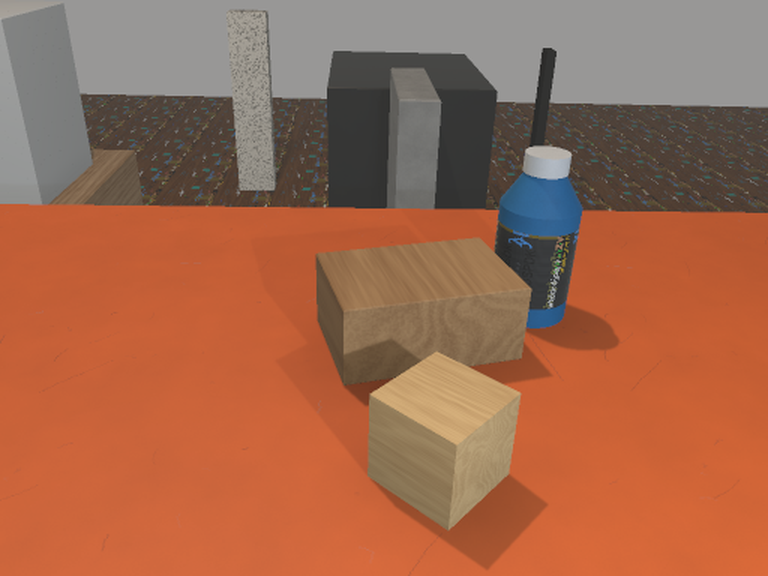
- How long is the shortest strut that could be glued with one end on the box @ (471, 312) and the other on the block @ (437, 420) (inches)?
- 2.0 in
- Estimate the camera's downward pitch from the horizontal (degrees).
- 28°
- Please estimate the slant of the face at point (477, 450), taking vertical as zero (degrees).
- 0°
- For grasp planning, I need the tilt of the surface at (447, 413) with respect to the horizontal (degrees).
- 0°
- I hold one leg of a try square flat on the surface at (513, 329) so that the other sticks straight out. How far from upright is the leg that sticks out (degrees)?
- 90°
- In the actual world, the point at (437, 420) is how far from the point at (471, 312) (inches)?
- 4.7 in
